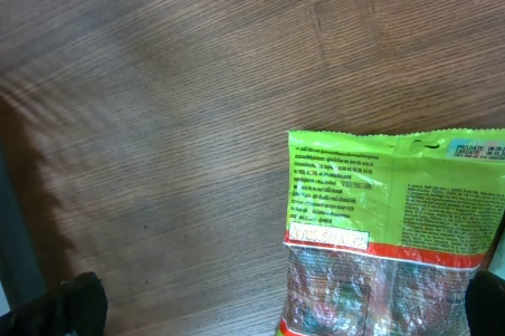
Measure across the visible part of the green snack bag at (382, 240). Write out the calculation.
True size: about 12.3 cm
Edge pixels: (285, 233), (487, 248)
Apparent size = sqrt((487 - 285)^2 + (248 - 233)^2) = 203 px
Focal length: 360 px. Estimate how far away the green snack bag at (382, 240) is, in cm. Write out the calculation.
Depth = focal length * true size / apparent size = 360 * 12.3 / 203 = 21.8 cm
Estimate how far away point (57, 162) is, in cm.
28.1
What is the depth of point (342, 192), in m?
0.225
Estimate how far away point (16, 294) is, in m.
0.266
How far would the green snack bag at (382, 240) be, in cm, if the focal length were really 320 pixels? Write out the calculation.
Depth = focal length * true size / apparent size = 320 * 12.3 / 203 = 19.4 cm
